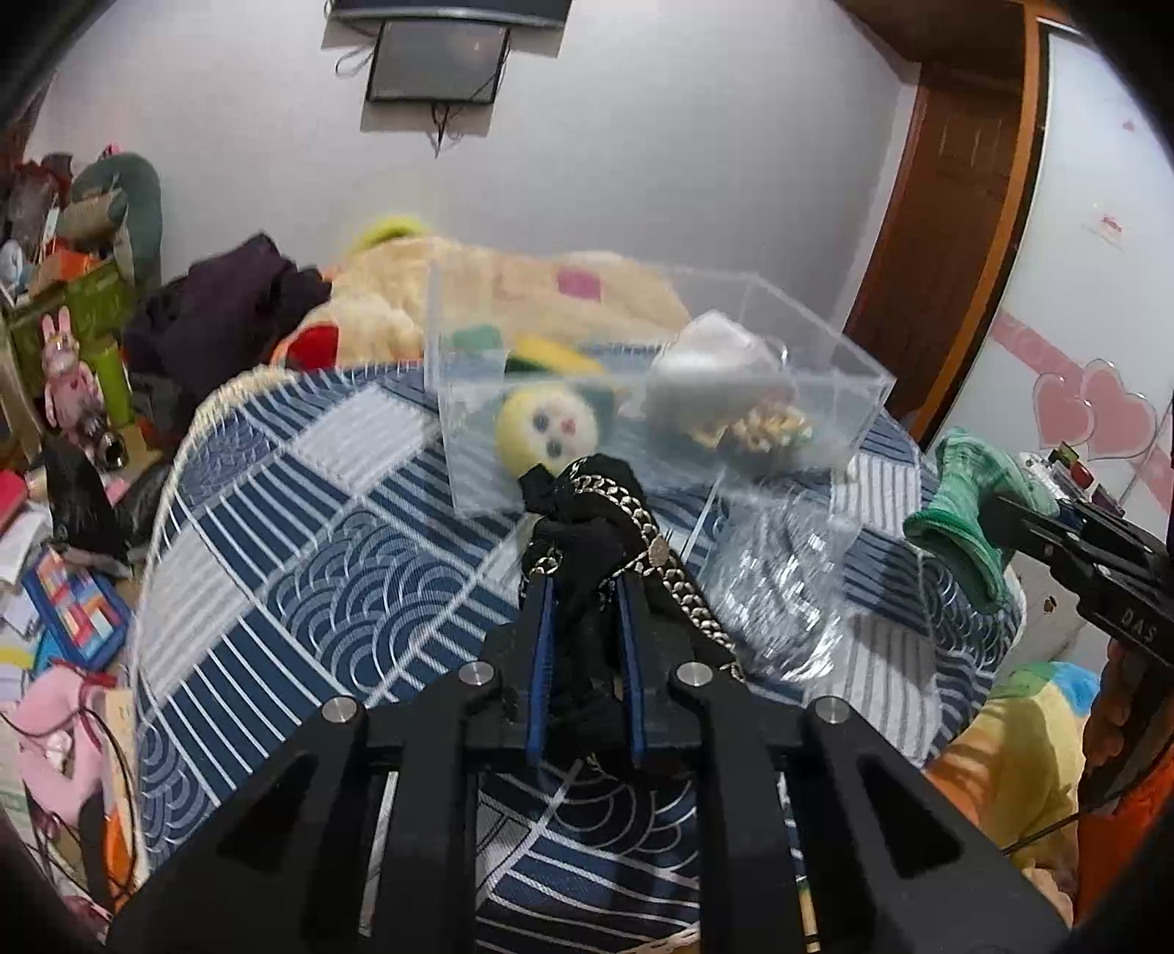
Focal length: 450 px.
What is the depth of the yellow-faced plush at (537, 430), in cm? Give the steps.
True size: about 4.2 cm
Endpoints: (495, 432), (598, 428)
Size in the image = sqrt((598 - 495)^2 + (432 - 428)^2) = 103 px
Depth = focal length * true size / size in the image = 450 * 4.2 / 103 = 18.3 cm
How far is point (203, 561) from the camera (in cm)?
15.6
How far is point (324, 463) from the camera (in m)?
0.215
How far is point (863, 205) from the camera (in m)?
1.652
